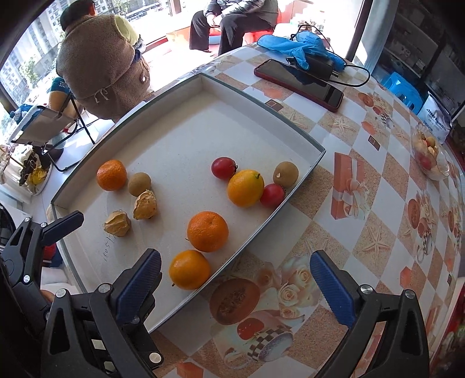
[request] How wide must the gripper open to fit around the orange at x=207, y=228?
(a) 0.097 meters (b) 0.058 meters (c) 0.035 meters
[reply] c
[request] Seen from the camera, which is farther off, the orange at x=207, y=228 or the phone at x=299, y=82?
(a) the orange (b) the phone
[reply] b
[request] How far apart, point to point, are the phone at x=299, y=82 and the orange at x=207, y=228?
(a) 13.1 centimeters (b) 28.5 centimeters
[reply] b
